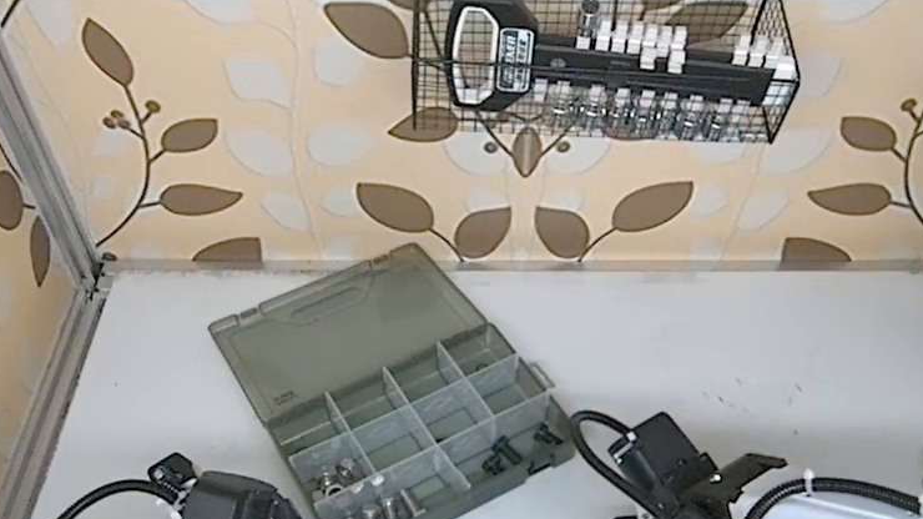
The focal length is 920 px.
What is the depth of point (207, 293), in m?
1.213
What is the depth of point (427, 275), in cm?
121.4
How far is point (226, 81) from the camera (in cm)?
104.7
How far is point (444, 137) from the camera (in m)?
1.114
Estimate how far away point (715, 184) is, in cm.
116.4
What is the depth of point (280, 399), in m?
1.068
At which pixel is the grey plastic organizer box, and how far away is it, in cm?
(389, 401), 108.2 cm
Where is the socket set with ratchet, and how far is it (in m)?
(591, 77), 0.850 m
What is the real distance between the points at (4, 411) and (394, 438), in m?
0.464
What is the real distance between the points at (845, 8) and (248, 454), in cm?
81.1
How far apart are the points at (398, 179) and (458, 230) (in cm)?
11.5
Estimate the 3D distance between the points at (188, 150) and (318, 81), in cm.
19.7
